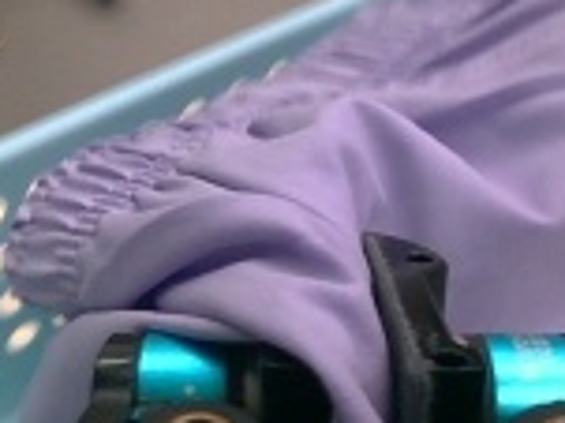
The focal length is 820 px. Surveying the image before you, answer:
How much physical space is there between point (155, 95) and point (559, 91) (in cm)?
10.1

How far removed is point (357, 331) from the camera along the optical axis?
0.298 feet

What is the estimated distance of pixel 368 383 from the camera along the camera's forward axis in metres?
0.088

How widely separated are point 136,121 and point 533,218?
10.9 centimetres

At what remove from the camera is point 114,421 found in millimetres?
81

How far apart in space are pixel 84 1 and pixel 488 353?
163.3 centimetres

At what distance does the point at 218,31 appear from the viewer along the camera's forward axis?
62.74 inches

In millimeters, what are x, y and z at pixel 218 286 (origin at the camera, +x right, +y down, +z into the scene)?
(-7, 9, 93)

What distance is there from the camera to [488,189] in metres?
0.139

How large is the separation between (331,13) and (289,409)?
0.580 feet

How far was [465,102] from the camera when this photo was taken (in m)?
0.160

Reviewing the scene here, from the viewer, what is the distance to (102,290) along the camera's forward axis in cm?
10.1

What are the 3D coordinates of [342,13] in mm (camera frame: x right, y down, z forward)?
(17, -58, 246)

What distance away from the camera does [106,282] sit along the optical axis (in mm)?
101

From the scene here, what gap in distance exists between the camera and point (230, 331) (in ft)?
0.298

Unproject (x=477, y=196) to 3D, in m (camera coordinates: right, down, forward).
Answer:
(0.032, -0.002, 0.137)
